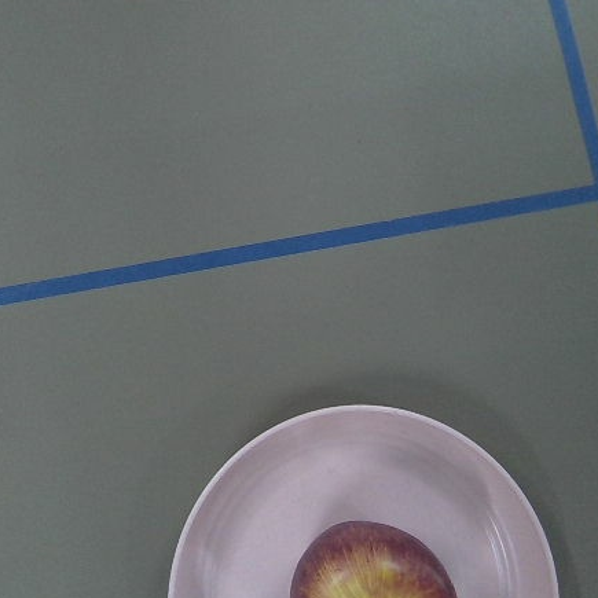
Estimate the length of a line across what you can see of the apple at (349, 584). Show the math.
Physical span ≈ 7.3 cm
Endpoints: (292, 584), (452, 584)
Span in pixels = 452 - 292 = 160 px
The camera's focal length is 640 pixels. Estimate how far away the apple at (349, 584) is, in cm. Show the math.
Distance = focal length * physical span / span in pixels = 640 * 7.3 / 160 = 29.2 cm
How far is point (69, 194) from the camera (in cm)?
37.2
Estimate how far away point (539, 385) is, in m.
0.366
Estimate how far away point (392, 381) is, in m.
0.365
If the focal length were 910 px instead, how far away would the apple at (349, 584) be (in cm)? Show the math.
Distance = focal length * physical span / span in pixels = 910 * 7.3 / 160 = 41.5 cm
